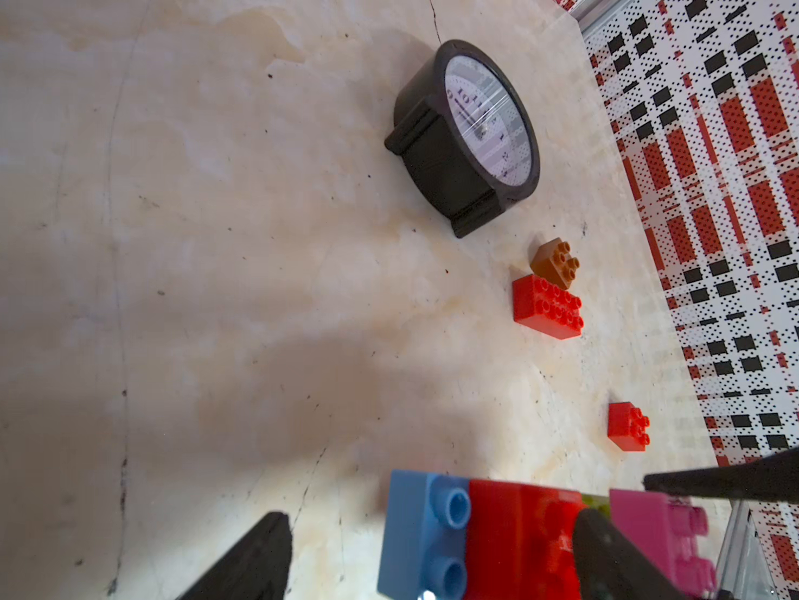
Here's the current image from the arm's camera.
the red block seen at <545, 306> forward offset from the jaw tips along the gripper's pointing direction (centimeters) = 18
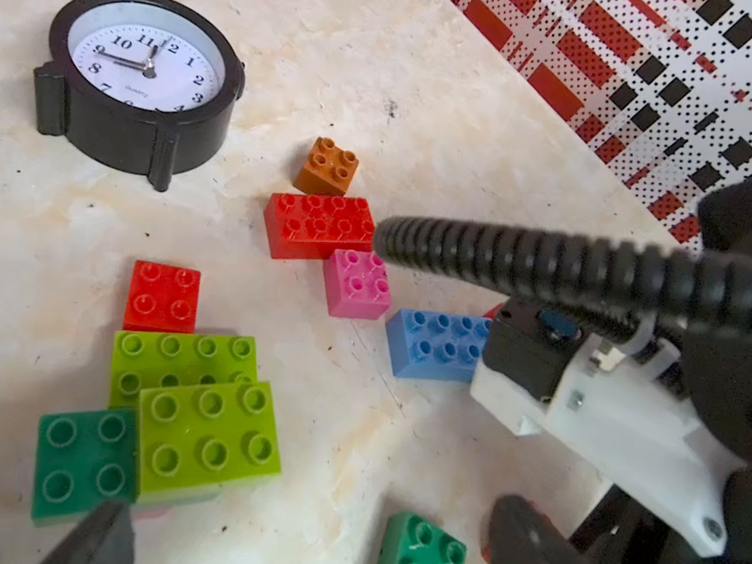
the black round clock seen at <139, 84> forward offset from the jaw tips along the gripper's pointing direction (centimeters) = 23
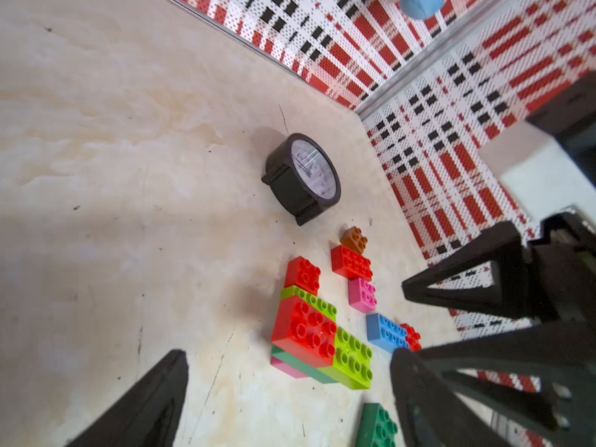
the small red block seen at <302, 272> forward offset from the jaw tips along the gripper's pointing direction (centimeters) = 15
